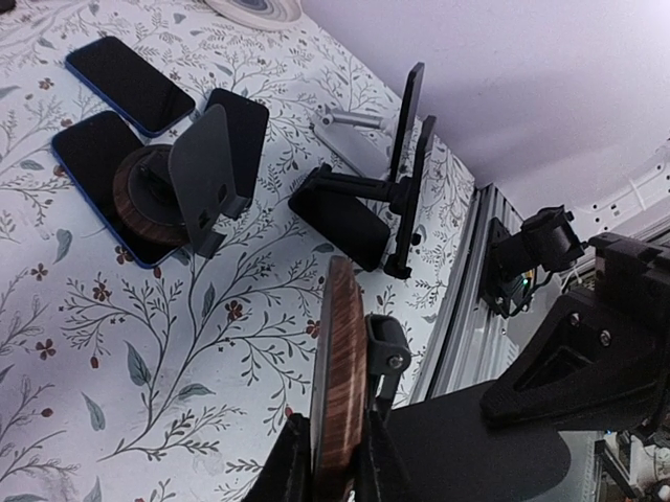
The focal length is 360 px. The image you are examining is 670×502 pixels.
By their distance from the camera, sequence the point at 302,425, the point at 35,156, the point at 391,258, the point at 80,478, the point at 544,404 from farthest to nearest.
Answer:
the point at 391,258 > the point at 35,156 > the point at 80,478 > the point at 544,404 > the point at 302,425

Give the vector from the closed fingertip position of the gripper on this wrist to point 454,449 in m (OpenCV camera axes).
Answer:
(0.046, 0.025, 0.020)

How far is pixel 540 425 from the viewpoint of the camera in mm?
111

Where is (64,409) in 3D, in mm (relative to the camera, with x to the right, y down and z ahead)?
(-170, 104, 167)

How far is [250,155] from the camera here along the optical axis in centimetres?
33.6

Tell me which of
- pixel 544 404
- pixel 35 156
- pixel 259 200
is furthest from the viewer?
pixel 259 200

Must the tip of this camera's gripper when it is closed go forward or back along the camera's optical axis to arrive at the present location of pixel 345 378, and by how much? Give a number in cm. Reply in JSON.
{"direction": "back", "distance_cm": 1.8}

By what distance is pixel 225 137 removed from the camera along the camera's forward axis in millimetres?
247

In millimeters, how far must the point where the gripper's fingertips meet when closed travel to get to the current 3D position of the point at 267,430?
176

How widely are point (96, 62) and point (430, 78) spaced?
54.6cm

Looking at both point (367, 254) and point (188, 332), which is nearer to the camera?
point (188, 332)

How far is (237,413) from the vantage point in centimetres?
23.3

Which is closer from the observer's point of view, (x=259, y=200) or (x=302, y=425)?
(x=302, y=425)

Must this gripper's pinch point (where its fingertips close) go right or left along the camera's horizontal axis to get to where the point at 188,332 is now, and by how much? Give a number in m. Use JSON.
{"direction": "left", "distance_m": 0.104}

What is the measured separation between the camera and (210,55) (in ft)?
1.251

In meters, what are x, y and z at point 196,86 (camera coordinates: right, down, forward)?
(-0.149, -0.176, 0.348)

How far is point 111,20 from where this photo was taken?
31.6cm

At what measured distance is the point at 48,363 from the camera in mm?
173

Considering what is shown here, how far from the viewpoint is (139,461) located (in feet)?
0.590

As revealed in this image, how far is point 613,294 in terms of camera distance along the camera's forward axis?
5.13 inches

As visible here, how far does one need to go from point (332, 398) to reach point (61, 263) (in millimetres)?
233

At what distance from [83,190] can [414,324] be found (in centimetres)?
34.1

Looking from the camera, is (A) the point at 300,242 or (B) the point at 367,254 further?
(B) the point at 367,254

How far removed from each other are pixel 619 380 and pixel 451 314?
32.0cm

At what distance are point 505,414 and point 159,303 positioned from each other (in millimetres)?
228

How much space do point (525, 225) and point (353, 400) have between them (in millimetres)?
490

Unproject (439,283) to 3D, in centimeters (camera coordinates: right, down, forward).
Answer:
(13.3, 4.7, 43.0)
